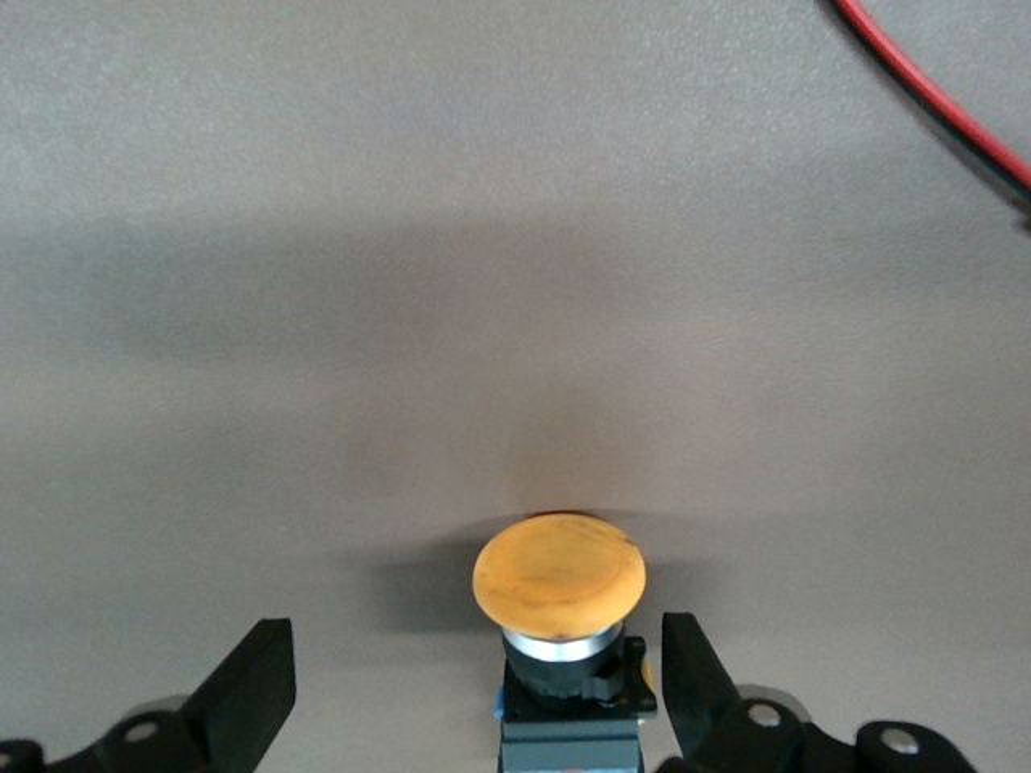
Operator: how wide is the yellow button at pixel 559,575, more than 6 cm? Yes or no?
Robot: No.
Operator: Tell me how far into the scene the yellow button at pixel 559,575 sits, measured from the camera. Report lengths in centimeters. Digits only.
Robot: 13.8
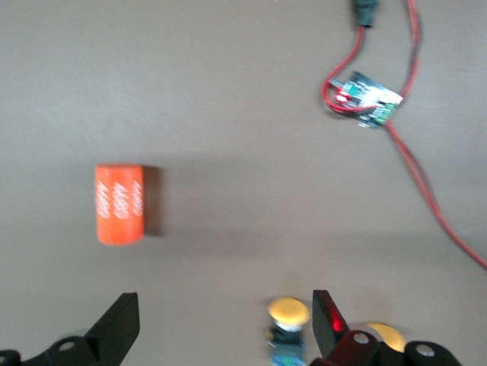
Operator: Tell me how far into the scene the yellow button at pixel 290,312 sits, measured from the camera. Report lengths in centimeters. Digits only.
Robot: 31.0
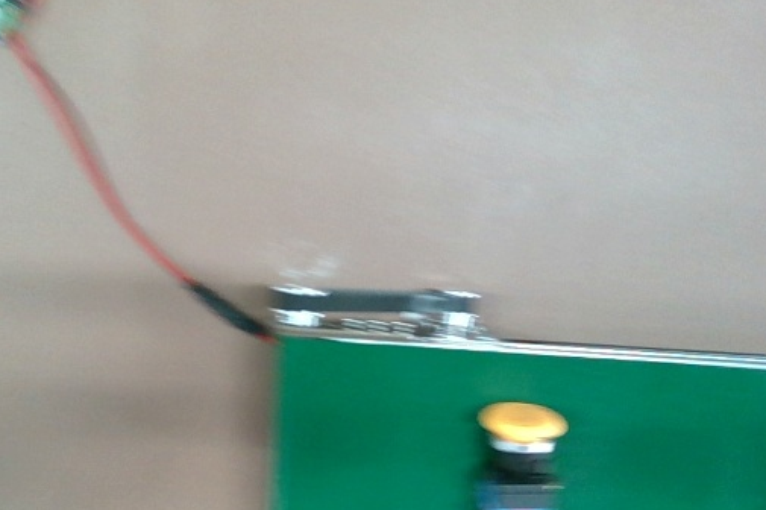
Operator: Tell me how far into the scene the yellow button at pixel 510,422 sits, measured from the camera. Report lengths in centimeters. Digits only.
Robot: 34.1
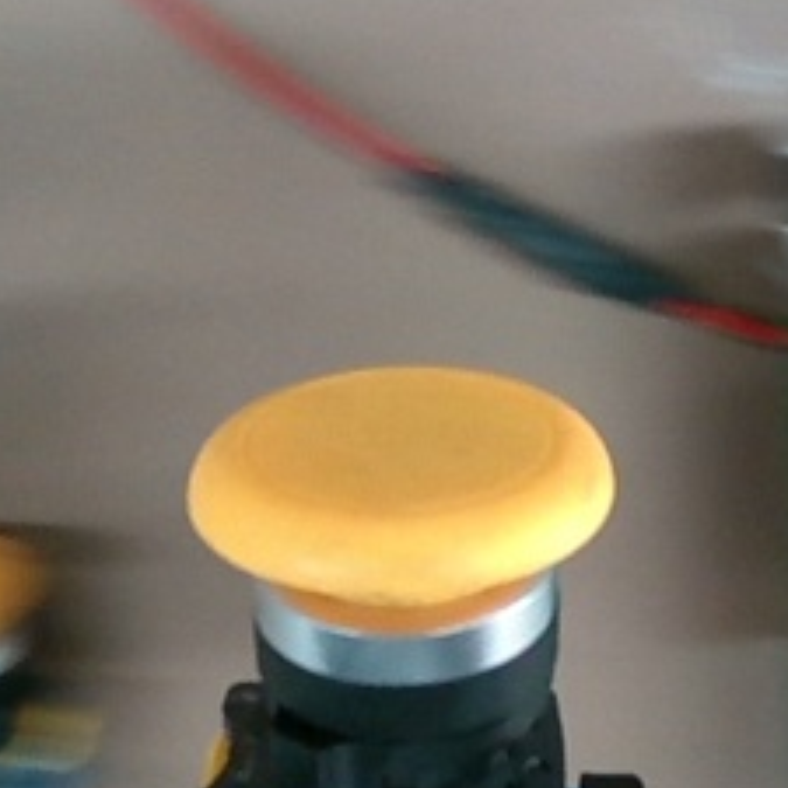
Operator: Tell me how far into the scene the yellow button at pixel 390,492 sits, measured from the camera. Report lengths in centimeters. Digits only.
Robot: 11.7
